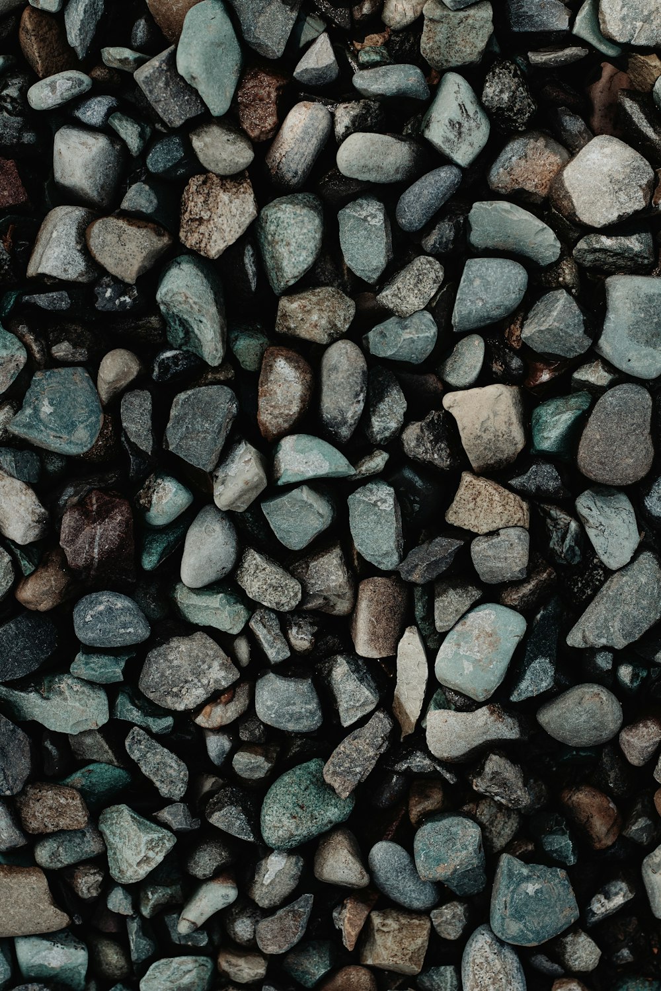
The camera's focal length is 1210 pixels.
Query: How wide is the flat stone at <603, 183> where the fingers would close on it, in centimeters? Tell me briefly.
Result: Just about 3.8 cm.
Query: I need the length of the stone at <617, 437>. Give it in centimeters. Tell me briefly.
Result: Approximately 3.9 cm.
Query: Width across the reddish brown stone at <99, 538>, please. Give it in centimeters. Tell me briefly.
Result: Looks like 2.7 cm.
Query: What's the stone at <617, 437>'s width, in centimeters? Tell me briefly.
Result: Best guess: 2.6 cm.
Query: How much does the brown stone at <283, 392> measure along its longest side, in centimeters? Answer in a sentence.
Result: I'd guess 3.5 cm.
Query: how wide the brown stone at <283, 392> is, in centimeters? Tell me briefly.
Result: About 2.0 cm, judging by the image.
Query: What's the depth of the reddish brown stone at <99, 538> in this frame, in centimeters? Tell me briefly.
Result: Close to 45.5 cm.
